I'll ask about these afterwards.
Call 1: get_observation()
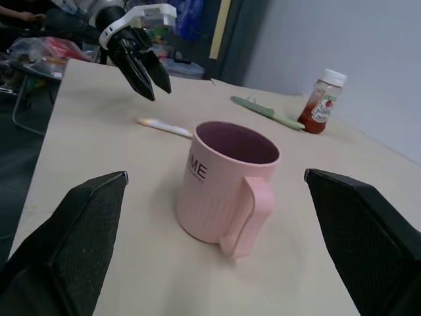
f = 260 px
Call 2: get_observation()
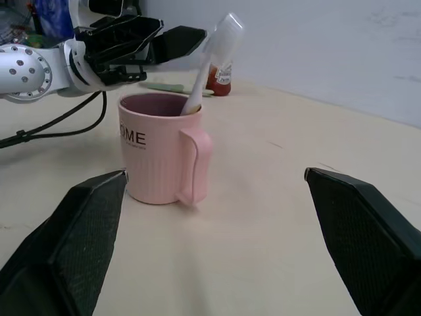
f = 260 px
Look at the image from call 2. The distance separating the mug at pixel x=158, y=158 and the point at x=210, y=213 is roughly 3.0 in.
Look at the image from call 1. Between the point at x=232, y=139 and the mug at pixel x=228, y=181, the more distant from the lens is the point at x=232, y=139.
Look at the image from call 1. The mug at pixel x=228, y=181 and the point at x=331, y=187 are 4.9 in apart.
